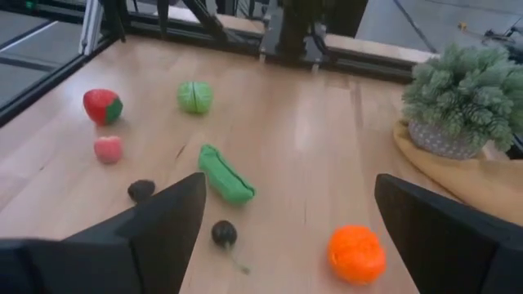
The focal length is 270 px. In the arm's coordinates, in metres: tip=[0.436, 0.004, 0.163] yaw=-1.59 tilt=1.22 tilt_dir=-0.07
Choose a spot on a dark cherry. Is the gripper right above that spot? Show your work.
Dark cherry: pixel (223, 234)
Spot straight below the gripper: below the image
Offset right in the image: about -0.026 m
Offset up in the image: about 0.063 m
Image right, in the arm's axes = (cos(yaw), sin(yaw)) = (cos(-1.59), sin(-1.59)) = (-0.019, -1.000)
Image up, in the arm's axes = (-sin(yaw), cos(yaw)) = (1.000, -0.019)
Move = offset right * image right + offset up * image up = -0.026 * (-0.019, -1.000) + 0.063 * (1.000, -0.019) = (0.063, 0.025) m
New position = tip + move = (0.436, 0.004) + (0.063, 0.025) = (0.499, 0.029) m
Length of the move = sqrt(0.063^2 + 0.025^2) = 0.068 m
Lined up (within 0.02 m)? 0.068 >= 0.02, so no
